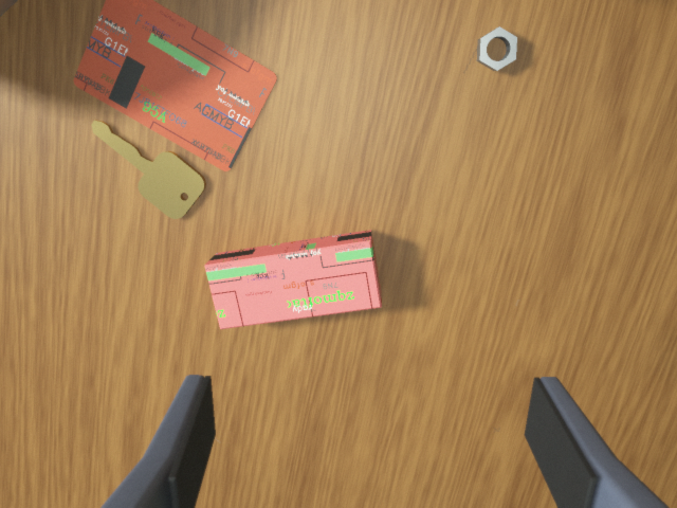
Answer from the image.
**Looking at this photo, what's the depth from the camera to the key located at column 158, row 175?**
Approximately 0.284 metres

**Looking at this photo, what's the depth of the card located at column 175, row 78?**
Approximately 0.273 metres

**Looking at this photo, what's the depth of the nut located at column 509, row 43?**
Approximately 0.252 metres

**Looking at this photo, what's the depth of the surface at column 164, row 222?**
Approximately 0.294 metres

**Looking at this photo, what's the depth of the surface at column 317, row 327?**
Approximately 0.305 metres

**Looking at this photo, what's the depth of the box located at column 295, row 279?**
Approximately 0.274 metres

